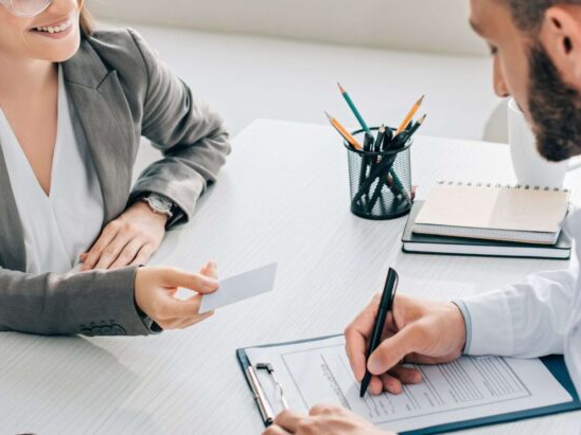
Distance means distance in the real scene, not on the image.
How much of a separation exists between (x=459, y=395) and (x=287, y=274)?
0.33 metres

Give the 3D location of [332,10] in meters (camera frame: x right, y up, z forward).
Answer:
(0.11, 0.55, 2.81)

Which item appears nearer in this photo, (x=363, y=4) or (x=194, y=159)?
(x=194, y=159)

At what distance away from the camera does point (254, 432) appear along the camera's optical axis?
105 cm

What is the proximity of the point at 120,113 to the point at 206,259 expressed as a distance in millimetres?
265

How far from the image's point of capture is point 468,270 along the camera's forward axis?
1.35 meters

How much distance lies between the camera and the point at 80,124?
150 cm

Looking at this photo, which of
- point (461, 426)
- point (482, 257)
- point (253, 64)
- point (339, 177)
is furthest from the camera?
point (253, 64)

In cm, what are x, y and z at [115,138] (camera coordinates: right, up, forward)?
(-25, 11, 150)

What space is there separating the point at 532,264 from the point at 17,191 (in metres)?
0.69

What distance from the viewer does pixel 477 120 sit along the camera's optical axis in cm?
244

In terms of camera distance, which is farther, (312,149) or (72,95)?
(312,149)

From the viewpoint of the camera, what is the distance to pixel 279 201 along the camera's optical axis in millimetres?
1563

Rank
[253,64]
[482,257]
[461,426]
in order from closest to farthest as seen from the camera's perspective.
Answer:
[461,426] → [482,257] → [253,64]

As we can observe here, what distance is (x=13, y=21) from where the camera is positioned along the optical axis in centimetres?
137

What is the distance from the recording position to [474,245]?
1.38 meters

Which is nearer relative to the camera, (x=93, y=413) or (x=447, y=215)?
(x=93, y=413)

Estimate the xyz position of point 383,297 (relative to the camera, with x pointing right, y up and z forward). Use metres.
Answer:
(0.10, -0.09, 1.16)

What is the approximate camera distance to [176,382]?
1.13 meters

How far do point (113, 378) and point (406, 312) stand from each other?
1.07 feet

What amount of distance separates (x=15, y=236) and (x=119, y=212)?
0.60 ft

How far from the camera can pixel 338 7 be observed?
9.21ft

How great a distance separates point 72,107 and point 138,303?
421mm
